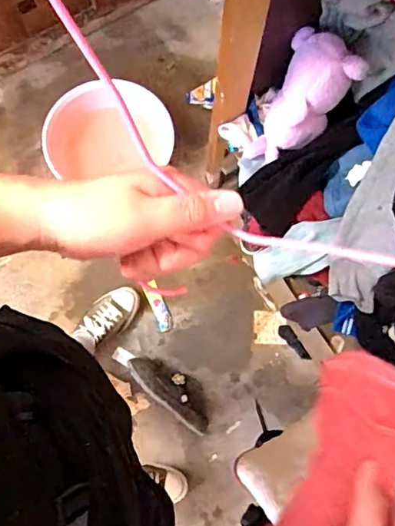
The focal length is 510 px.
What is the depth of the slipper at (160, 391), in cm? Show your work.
Edges: (118, 347), (207, 431)
Actual span parallel to the image plane ≈ 32.8 cm
Span in the image = √((207 - 118)² + (431 - 347)²) = 122 px
Depth = focal length × actual span / span in the image = 510 × 32.8 / 122 = 137.1 cm
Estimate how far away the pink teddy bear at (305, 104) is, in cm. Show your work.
Edges: (325, 31), (266, 164)
Actual span parallel to the image plane ≈ 28.3 cm
Span in the image = √((325 - 266)² + (164 - 31)²) = 145 px
Depth = focal length × actual span / span in the image = 510 × 28.3 / 145 = 99.5 cm
